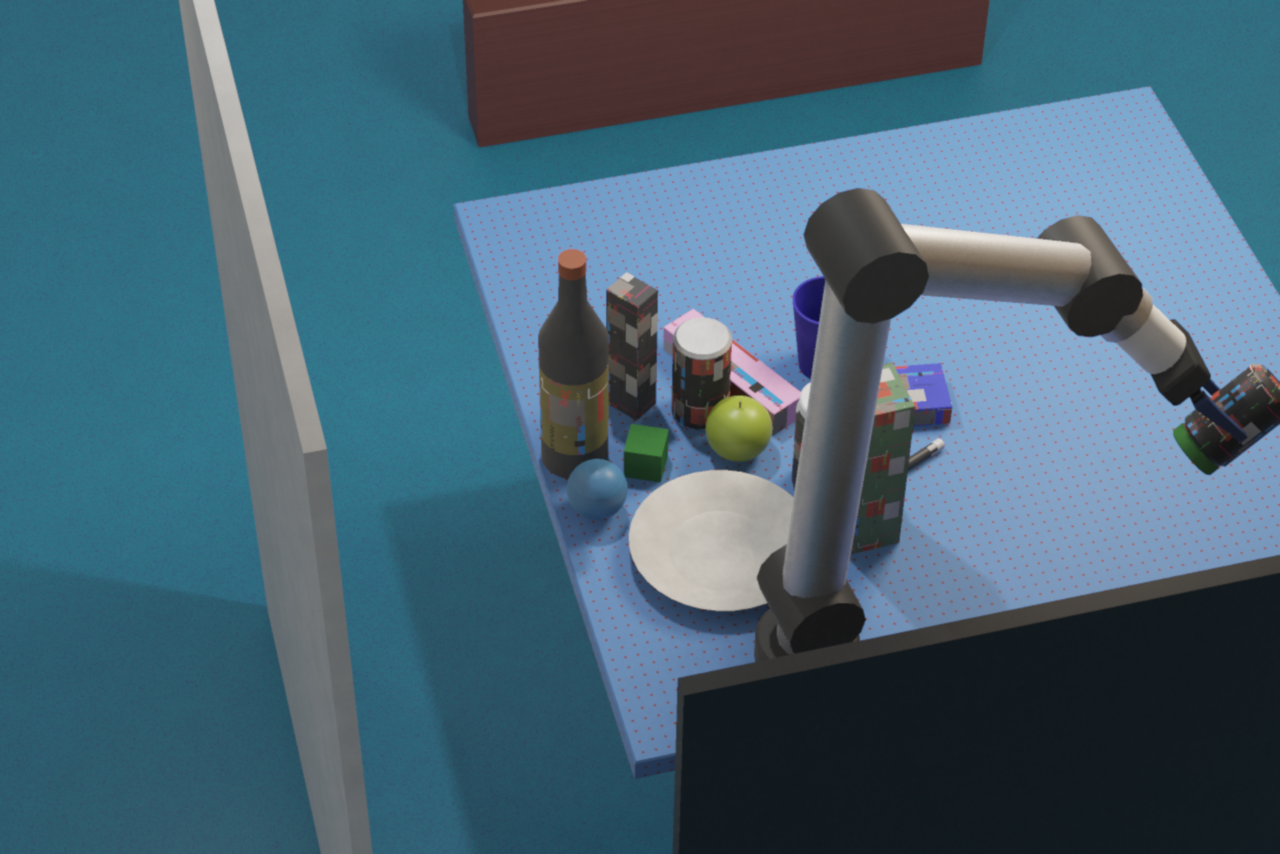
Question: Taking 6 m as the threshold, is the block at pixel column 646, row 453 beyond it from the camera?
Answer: no

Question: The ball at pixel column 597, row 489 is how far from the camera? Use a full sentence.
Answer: From the lens, the ball at pixel column 597, row 489 is about 2.91 m away.

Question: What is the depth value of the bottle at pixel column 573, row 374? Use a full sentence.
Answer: From the viewpoint of this photo, the bottle at pixel column 573, row 374 is 2.87 m away.

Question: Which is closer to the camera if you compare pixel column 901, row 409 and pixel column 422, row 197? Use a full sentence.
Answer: From the camera's viewpoint, the closer of pixel column 901, row 409 and pixel column 422, row 197 is pixel column 901, row 409.

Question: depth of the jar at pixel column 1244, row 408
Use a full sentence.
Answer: The z-distance from the camera to the jar at pixel column 1244, row 408 is 2.76 m.

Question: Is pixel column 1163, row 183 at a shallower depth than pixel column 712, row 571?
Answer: no

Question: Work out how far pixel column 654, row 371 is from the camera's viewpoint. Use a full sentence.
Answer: From the lens, pixel column 654, row 371 is about 3.03 m away.

